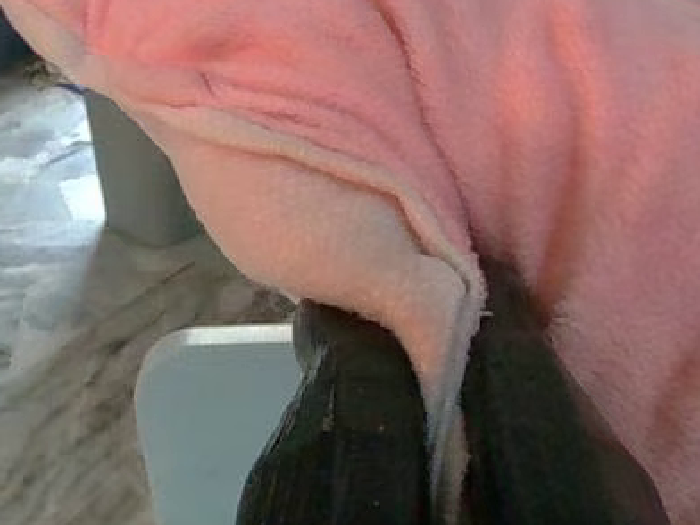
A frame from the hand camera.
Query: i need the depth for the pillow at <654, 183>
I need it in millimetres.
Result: 91
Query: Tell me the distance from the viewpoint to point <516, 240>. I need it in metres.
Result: 0.094
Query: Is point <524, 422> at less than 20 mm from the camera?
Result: No
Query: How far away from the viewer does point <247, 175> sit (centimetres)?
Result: 9.4
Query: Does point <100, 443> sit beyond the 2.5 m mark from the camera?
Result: No
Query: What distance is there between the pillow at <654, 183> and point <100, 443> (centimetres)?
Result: 128.7
